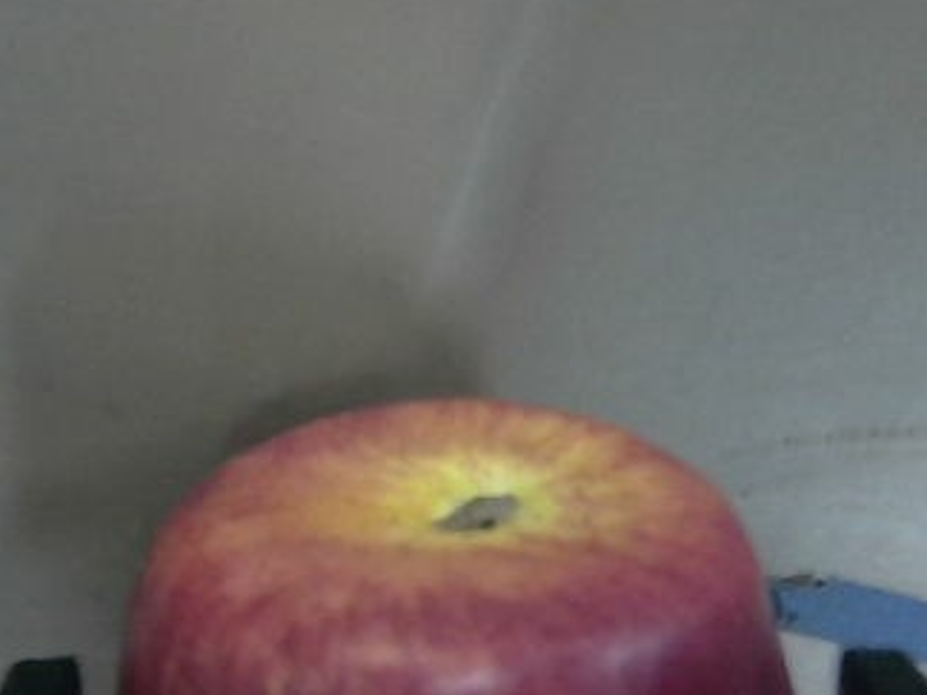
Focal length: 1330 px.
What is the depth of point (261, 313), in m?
0.17
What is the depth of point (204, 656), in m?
0.12
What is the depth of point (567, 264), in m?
0.17
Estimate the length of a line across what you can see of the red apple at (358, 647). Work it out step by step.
True size ≈ 6.5 cm
Edges: (127, 647), (776, 647)
Size in the image = 776 − 127 = 649 px
